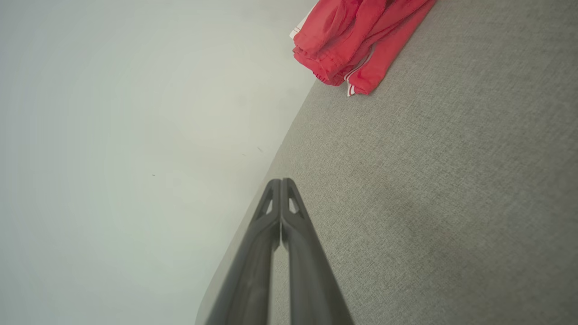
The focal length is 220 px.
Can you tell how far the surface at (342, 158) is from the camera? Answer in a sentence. The surface at (342, 158) appears at a camera distance of 25.2 cm.
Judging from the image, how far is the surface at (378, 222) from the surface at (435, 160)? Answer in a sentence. The surface at (435, 160) lies at a distance from the surface at (378, 222) of about 6.2 cm.
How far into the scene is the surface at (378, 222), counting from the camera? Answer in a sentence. The camera is separated from the surface at (378, 222) by 17.7 cm.
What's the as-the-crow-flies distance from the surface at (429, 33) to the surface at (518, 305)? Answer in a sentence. The 3D distance between the surface at (429, 33) and the surface at (518, 305) comes to 22.7 cm.
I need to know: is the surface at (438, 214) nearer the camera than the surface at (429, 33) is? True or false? True
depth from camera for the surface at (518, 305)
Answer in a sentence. The camera is separated from the surface at (518, 305) by 9.5 cm.
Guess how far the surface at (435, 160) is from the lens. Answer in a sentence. Measured from the camera, the surface at (435, 160) is 15.5 cm away.
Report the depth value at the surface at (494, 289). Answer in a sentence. The distance between the camera and the surface at (494, 289) comes out to 10.4 cm.
